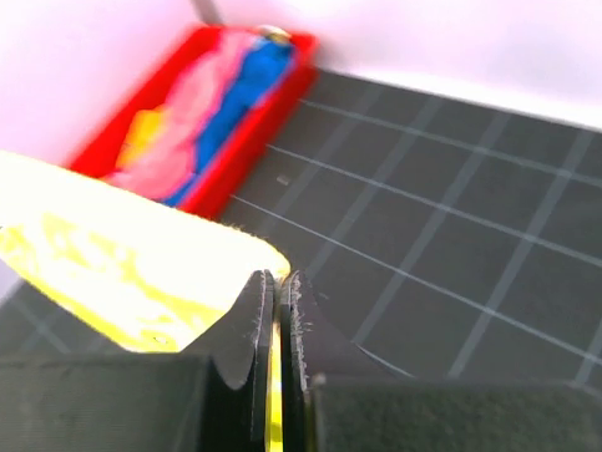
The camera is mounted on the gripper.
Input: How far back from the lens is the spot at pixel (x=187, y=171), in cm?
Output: 74.3 cm
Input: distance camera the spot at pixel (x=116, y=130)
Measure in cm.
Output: 84.7 cm
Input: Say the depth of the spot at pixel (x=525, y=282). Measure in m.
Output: 0.553 m
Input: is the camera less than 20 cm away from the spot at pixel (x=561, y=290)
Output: Nope
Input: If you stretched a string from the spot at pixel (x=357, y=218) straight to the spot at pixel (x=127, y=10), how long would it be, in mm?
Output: 542 mm
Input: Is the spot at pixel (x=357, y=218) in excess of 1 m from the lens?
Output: Nope
